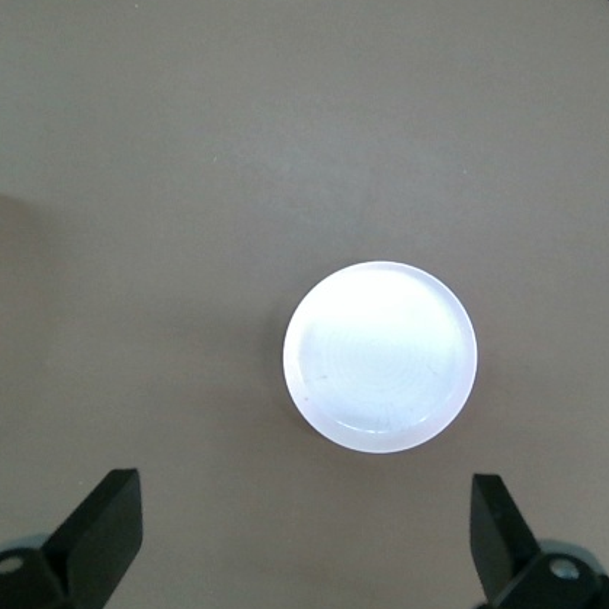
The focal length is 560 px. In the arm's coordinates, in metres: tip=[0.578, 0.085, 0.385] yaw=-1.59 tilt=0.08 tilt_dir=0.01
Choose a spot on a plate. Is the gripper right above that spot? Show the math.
Plate: at (381, 342)
Going straight down, the gripper lands at: (334, 329)
Gap right in the picture ≈ 0.044 m
Gap up in the picture ≈ -0.014 m
Picture right, in the arm's axes = (cos(yaw), sin(yaw)) = (cos(-1.59), sin(-1.59)) = (-0.019, -1.000)
Picture up, in the arm's axes = (-sin(yaw), cos(yaw)) = (1.000, -0.019)
Move = gap right * picture right + gap up * picture up = 0.044 * (-0.019, -1.000) + (-0.014) * (1.000, -0.019) = (-0.015, -0.044) m
Target = tip + move = (0.578, 0.085) + (-0.015, -0.044) = (0.563, 0.041) m
Distance to move = sqrt((-0.015)^2 + (-0.044)^2) = 0.046 m
Lined up (within 0.02 m)? 0.046 >= 0.02, so no
